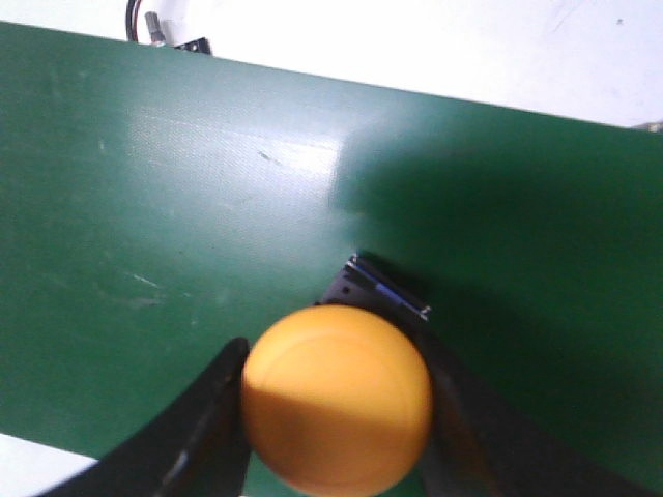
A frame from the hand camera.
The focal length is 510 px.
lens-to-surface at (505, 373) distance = 6.6 inches.
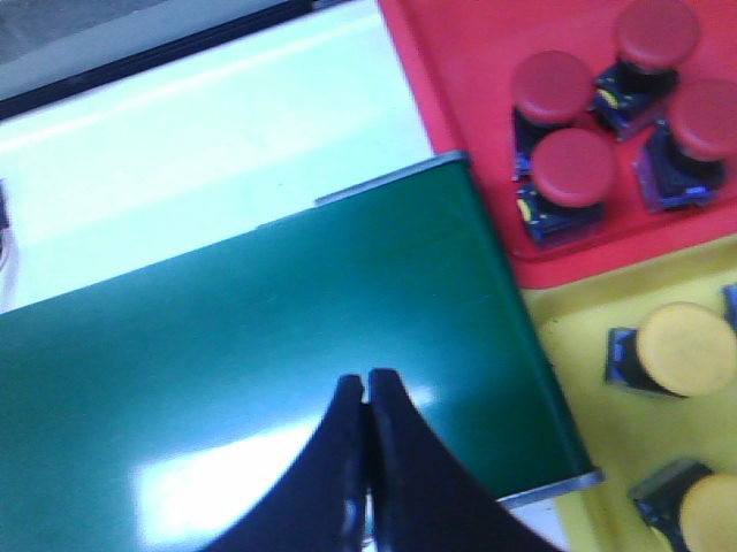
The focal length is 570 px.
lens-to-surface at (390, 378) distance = 4.3 inches.
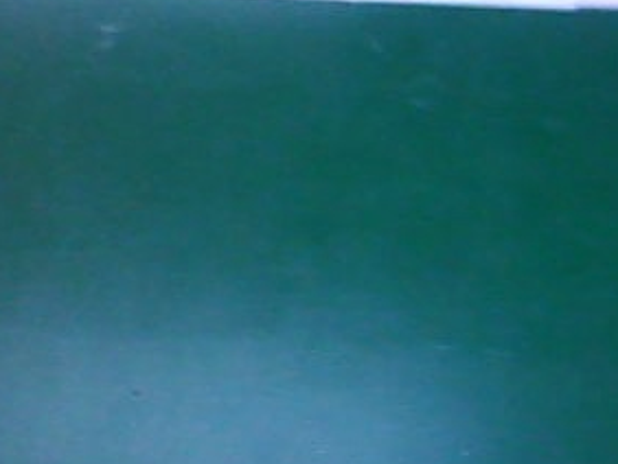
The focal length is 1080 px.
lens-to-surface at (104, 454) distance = 9.8 inches.
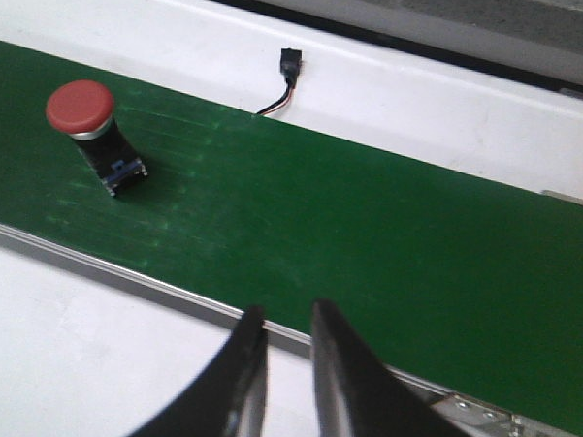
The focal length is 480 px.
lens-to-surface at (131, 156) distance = 12.2 inches.
